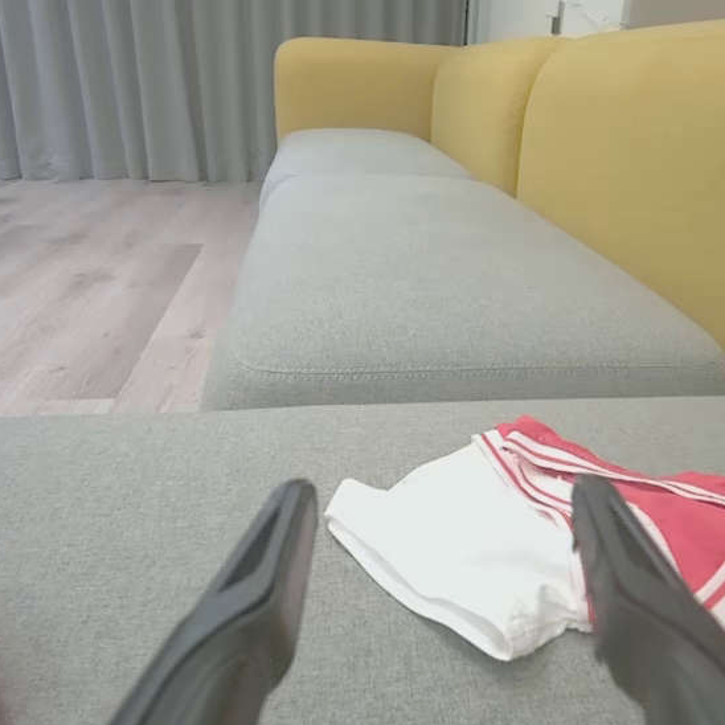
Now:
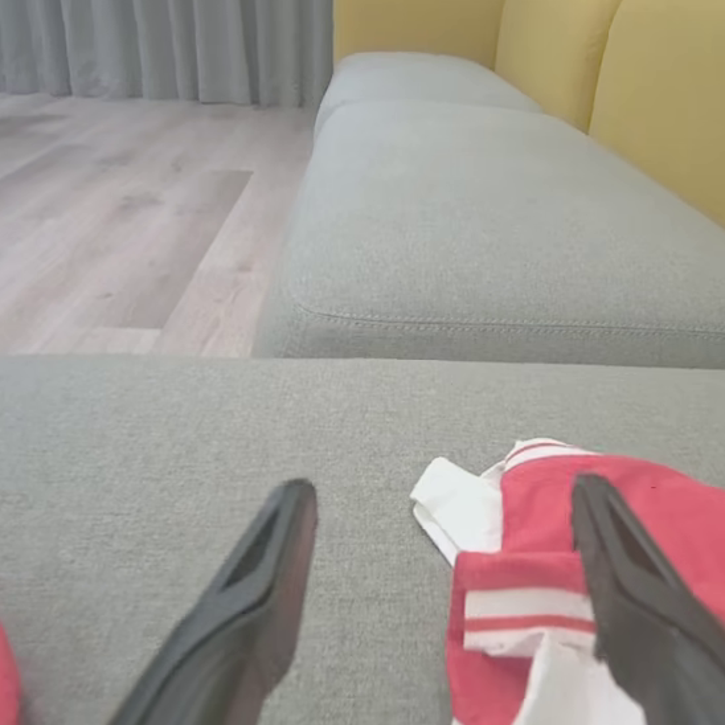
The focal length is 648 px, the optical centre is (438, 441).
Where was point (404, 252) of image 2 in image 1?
[337, 311]
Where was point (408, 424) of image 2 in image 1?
[331, 456]
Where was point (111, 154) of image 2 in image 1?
[63, 233]
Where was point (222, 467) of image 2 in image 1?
[166, 501]
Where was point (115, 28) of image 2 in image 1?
[64, 114]
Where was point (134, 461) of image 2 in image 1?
[86, 501]
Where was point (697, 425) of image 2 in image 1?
[585, 443]
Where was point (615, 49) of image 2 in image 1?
[533, 119]
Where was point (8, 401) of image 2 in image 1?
out of view
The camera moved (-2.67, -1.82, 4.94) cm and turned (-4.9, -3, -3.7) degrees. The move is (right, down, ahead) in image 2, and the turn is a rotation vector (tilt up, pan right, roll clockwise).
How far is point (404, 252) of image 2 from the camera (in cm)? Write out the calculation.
Same point in image 1: (337, 311)
Lens distortion: small
With the camera's turn undone = (337, 311) rotated by (4.9, 3, 3.7) degrees = (380, 248)
Parallax in x = 380 - 404 = -24 px
Pixels from centre = 380 - 438 = -58 px
Depth = (focal length * move right - pixels from centre * move ahead) / parallax = (648 * (-2.67) - (-58) * 4.94) / (-24) = (-1730.16 - (-286.52)) / (-24) = -1443.64 / (-24) = 60.2 cm
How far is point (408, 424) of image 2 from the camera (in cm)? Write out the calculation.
Same point in image 1: (331, 456)
Lens distortion: small
With the camera's turn undone = (331, 456) rotated by (4.9, 3, 3.7) degrees = (366, 395)
Parallax in x = 366 - 408 = -42 px
Pixels from centre = 366 - 438 = -72 px
Depth = (focal length * move right - pixels from centre * move ahead) / parallax = (648 * (-2.67) - (-72) * 4.94) / (-42) = (-1730.16 - (-355.68)) / (-42) = -1374.48 / (-42) = 32.7 cm
